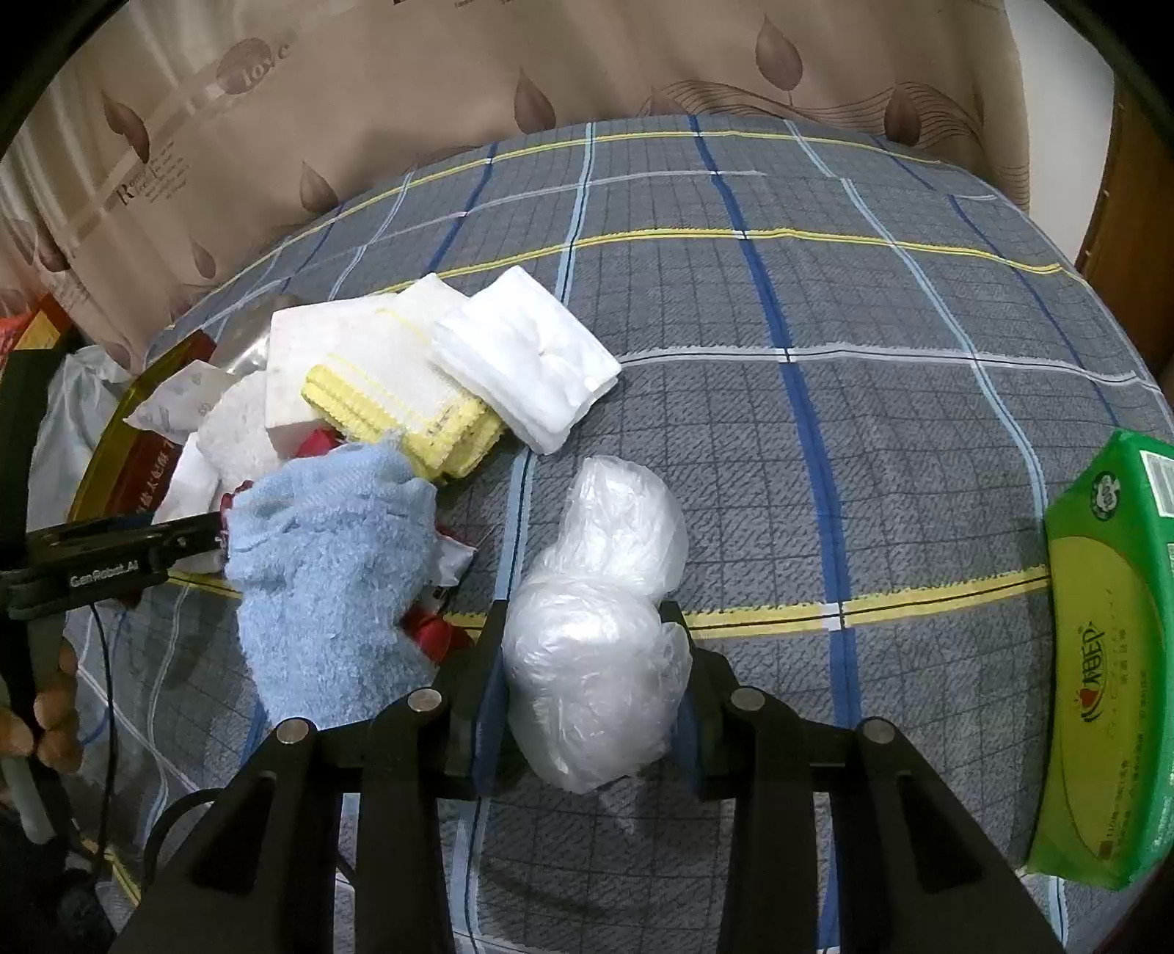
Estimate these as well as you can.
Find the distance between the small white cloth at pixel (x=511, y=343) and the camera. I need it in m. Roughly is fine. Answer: 0.15 metres
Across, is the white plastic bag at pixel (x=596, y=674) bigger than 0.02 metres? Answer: Yes
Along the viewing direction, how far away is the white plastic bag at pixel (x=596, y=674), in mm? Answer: 88 millimetres
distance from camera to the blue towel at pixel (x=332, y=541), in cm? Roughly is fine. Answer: 10 centimetres
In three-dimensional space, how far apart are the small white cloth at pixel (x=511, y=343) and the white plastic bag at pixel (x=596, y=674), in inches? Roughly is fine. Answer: 4 inches
